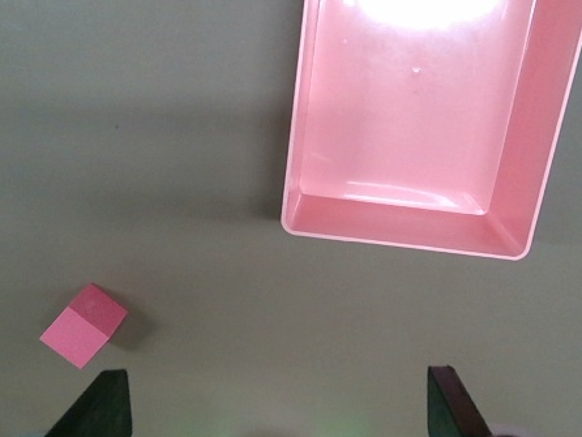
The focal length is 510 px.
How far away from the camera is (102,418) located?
13.5cm

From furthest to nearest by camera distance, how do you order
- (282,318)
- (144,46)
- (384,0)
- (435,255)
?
(282,318) > (435,255) > (144,46) > (384,0)

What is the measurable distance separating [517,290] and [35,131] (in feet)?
1.937

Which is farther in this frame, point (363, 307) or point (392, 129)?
point (363, 307)

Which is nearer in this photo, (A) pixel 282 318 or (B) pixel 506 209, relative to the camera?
(B) pixel 506 209

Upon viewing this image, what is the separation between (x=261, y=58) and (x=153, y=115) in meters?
0.136

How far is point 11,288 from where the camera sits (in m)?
0.649

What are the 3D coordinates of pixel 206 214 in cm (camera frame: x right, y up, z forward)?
(-9.8, 0.5, 59.5)

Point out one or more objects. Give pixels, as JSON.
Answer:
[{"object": "pink bin", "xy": [299, 138]}]

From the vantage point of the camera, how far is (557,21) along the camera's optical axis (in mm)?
444

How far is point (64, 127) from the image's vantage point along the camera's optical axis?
0.571 meters

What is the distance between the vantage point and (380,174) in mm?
563

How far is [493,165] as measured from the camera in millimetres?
548

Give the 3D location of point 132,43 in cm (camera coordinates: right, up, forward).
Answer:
(-16.9, 18.6, 53.4)

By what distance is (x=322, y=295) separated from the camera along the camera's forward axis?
0.620m

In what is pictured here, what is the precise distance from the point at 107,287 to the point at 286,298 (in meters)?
0.222

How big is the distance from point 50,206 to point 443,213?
1.502 feet

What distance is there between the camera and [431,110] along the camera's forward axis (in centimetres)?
53.3
